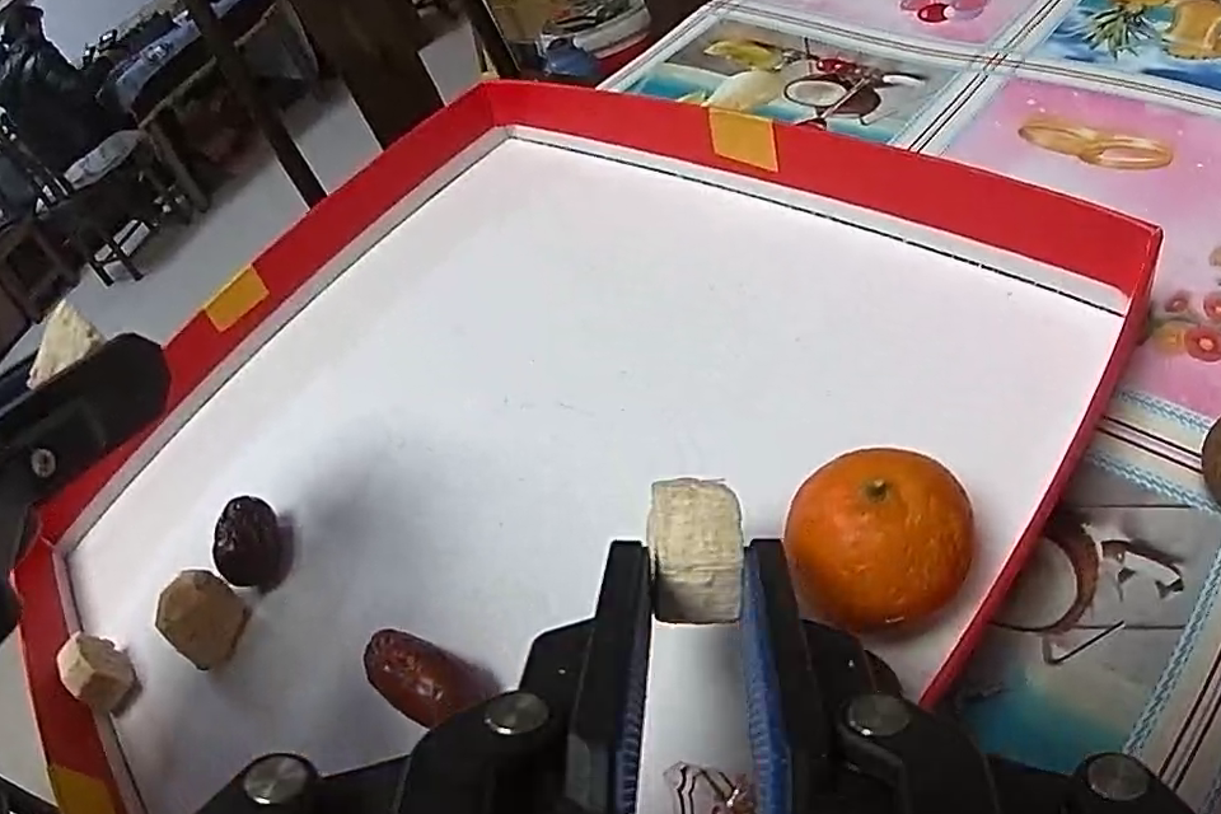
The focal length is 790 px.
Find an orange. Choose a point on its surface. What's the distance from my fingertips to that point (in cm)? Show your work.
Where the fingertips would meet: at (695, 586), depth ≈ 12.9 cm
Orange: at (876, 538), depth ≈ 11.9 cm
Ahead = object depth - fingertip depth = 11.9 - 12.9 = -1.0 cm
Right of the fingertips ≈ 2.9 cm
Down from the fingertips ≈ -1.0 cm
Total distance = √(ahead² + right² + down²) = √((-1.0)² + 2.9² + (-1.0)²) = 3.2 cm
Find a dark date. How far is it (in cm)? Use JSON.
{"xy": [417, 676], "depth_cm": 13.8}
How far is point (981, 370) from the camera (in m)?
0.17
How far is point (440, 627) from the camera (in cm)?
16.1
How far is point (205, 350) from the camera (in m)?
0.25
